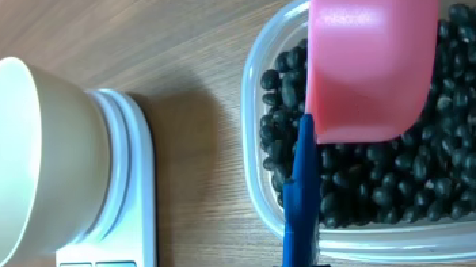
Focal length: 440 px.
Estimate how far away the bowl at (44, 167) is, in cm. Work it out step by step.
Real size: about 13.8 cm
Opposite edges: (35, 67), (35, 255)
Size in the image = 255 - 67 = 188 px
Distance = focal length * real size / size in the image = 440 * 13.8 / 188 = 32.3 cm
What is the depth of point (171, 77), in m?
0.383
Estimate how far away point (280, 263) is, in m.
0.292
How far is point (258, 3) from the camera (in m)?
0.323
